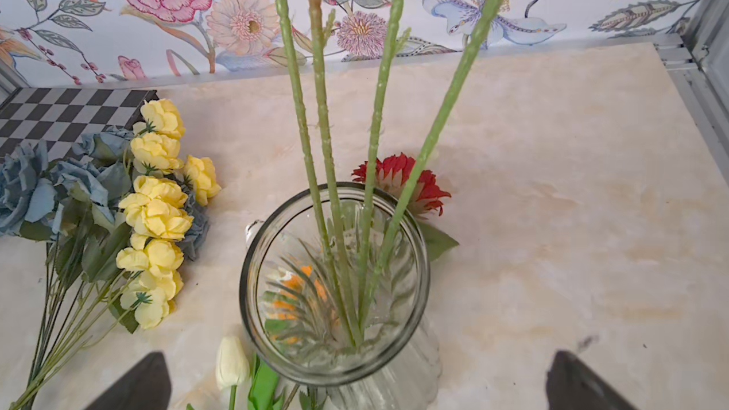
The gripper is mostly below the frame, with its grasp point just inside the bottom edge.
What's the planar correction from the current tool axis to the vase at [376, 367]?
0.7 centimetres to the right, then 6.3 centimetres down.
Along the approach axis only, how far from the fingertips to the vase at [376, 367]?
About 5.1 centimetres.
